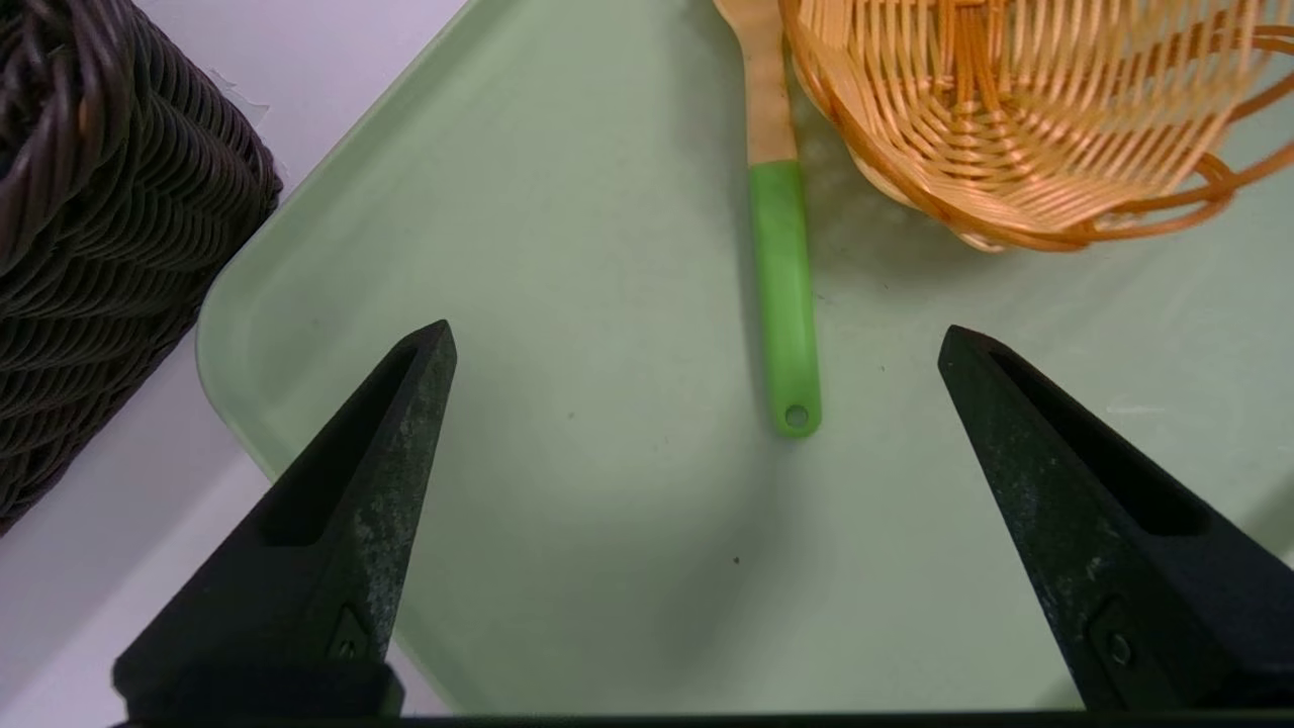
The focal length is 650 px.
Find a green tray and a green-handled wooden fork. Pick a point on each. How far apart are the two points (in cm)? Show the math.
Green tray: at (675, 562), depth ≈ 19.1 cm
Green-handled wooden fork: at (774, 198), depth ≈ 18.1 cm
Difference across the image ≈ 10.7 cm
Depth difference = 19.1 - 18.1 = 1.0 cm
Distance = sqrt(difference across the image^2 + depth difference^2) = sqrt(10.7^2 + 1.0^2) = 10.7 cm
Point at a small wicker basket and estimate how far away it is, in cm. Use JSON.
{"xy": [945, 74], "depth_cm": 16.4}
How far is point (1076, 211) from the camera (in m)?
0.139
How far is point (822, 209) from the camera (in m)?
0.191
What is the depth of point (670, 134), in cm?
20.2
